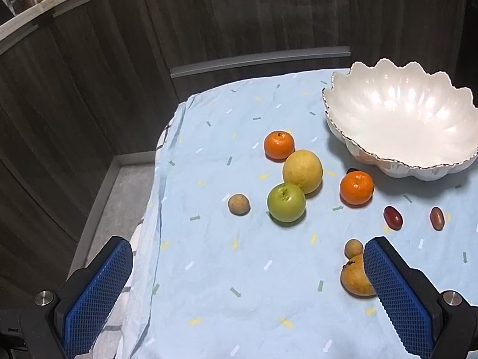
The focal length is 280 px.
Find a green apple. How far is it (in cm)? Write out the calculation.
Pixel: (285, 202)
Edges: (286, 182), (286, 222)
Span in the image = 222 - 182 = 40 px
Real span ≈ 5.0 cm
Distance = focal length · real span / span in the image = 280 · 5.0 / 40 = 35.0 cm
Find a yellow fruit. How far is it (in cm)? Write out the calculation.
Pixel: (303, 168)
Edges: (286, 159), (321, 180)
Span in the image = √((321 - 286)² + (180 - 159)²) = 41 px
Real span ≈ 5.4 cm
Distance = focal length · real span / span in the image = 280 · 5.4 / 41 = 36.9 cm
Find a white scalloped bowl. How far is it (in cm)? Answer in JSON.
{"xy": [405, 121], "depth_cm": 44.7}
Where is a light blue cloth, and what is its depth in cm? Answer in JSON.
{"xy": [244, 334], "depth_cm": 25.9}
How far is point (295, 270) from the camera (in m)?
0.306
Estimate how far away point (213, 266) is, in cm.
32.5
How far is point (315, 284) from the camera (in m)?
0.288
